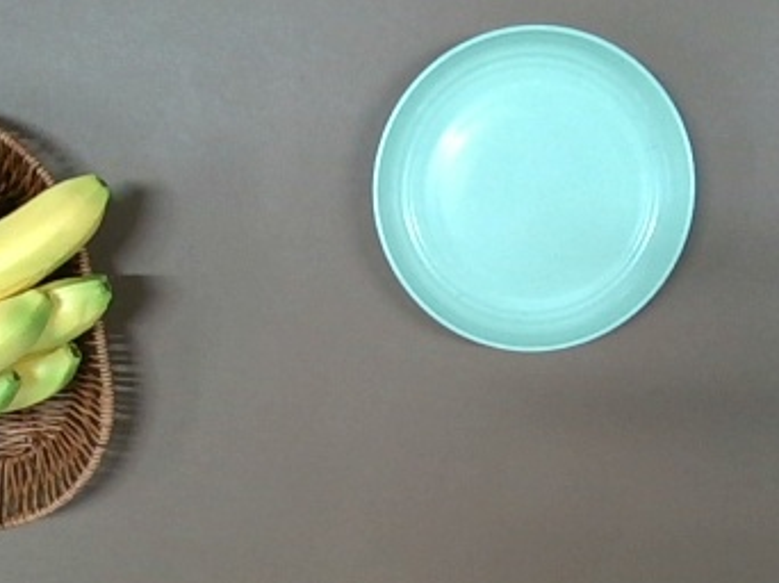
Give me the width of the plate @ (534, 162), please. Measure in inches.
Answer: 7.8in or so.
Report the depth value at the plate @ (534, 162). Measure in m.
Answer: I'd estimate 0.558m.
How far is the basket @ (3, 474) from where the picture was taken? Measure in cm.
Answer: Approximately 60.6cm.
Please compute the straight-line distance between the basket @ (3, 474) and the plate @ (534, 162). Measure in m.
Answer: roughly 0.418m
